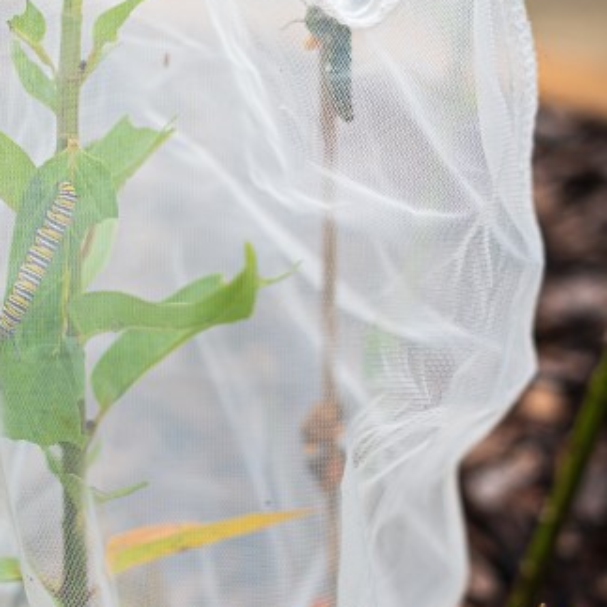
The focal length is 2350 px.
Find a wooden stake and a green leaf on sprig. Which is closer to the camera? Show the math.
Wooden stake: at (326, 410), depth ~ 63.5 cm
Green leaf on sprig: at (44, 320), depth ~ 55.6 cm
Comparison: 55.6 < 63.5
Answer: green leaf on sprig
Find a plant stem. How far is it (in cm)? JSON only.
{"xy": [72, 455], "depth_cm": 57.4}
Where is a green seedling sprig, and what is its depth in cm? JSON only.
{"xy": [61, 290], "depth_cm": 55.6}
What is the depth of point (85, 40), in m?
0.567
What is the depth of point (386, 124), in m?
0.583
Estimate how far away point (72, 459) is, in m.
0.575
